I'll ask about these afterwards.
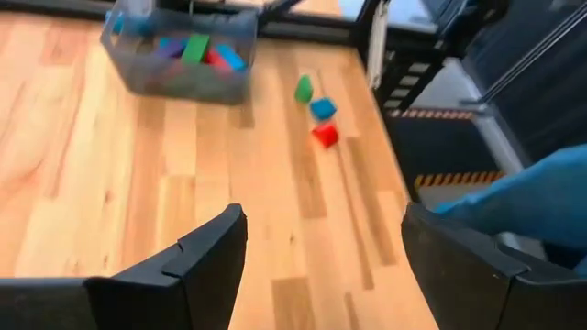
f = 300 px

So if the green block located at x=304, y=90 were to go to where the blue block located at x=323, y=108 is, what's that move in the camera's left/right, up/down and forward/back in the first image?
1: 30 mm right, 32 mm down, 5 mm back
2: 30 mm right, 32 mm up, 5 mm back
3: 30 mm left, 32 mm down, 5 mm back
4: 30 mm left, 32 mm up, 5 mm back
1
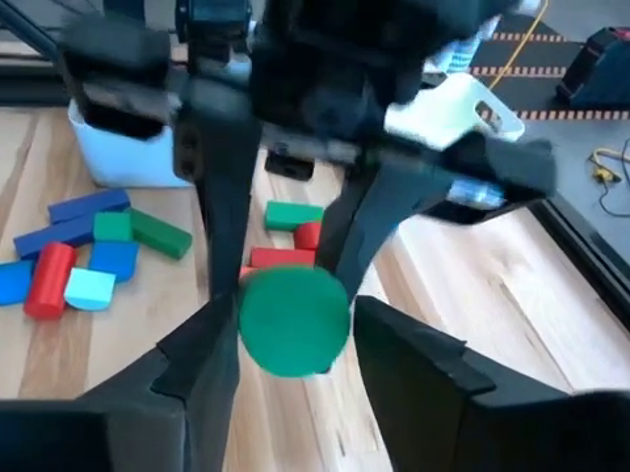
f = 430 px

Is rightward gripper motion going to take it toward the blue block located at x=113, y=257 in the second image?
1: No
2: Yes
1
